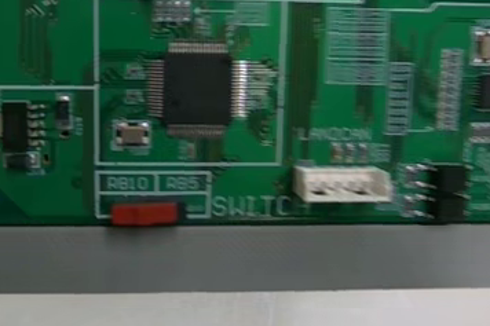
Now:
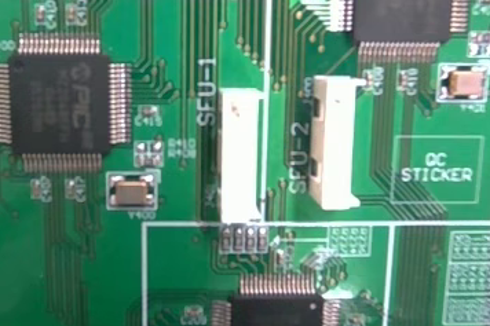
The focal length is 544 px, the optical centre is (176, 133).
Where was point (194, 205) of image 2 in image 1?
out of view
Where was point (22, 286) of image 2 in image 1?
[2, 46]
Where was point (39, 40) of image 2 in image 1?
out of view
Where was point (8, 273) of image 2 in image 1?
out of view
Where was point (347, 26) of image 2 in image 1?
out of view
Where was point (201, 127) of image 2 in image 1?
out of view
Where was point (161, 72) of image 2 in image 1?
out of view
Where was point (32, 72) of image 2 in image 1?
out of view
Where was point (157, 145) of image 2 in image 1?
out of view
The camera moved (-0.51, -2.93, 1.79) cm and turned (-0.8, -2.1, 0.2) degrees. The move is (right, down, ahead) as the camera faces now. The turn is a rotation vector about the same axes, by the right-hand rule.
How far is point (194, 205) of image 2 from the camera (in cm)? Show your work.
Match in image 1: out of view, so can't triangulate
Estimated depth ≈ 5.6 cm
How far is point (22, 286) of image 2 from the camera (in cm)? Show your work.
Match in image 1: (2, 46)
Lens distortion: small
Corrected for the turn = (2, 46) rotated by (0.8, 2.1, -0.2) degrees = (23, 40)
Shift in y = 40 − 286 = -246 px
Pixels from centre = 40 − 133 = -93 px
Depth = (focal length × move down − pixels from centre × move ahead) / shift = (544 × (-2.93) − (-93) × 1.79) / (-246) = (-1593.92 − (-166.47)) / (-246) = -1427.45 / (-246) = 5.8 cm
